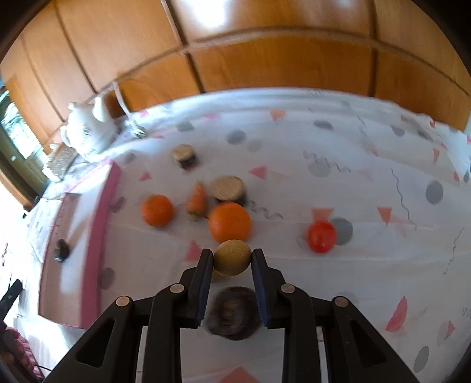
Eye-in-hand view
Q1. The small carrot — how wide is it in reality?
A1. The small carrot measures 0.021 m across.

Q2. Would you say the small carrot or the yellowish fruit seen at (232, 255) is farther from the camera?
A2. Between the yellowish fruit seen at (232, 255) and the small carrot, the one that lies farther from the camera is the small carrot.

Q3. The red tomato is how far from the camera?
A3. The red tomato sits 0.145 m from the camera.

